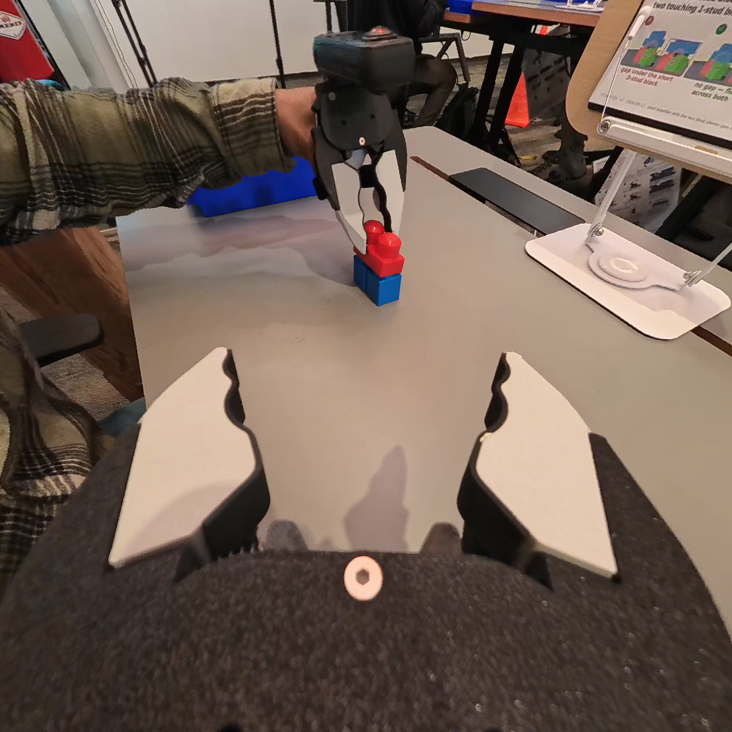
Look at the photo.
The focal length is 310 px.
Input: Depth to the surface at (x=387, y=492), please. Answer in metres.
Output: Approximately 0.254 m.
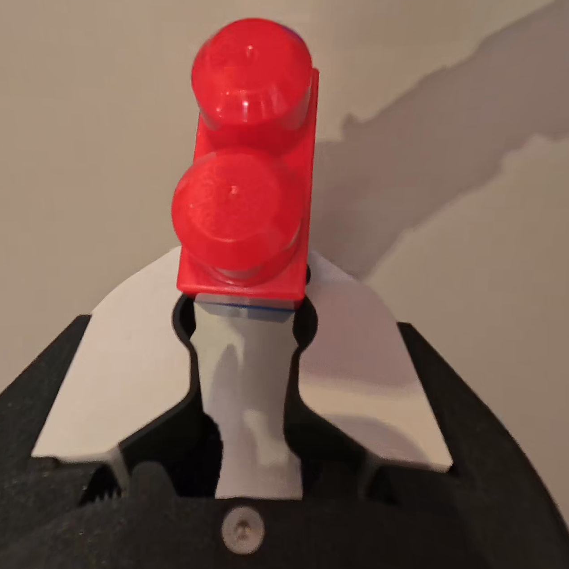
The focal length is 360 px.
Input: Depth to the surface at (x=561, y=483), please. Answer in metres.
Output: Approximately 0.243 m.
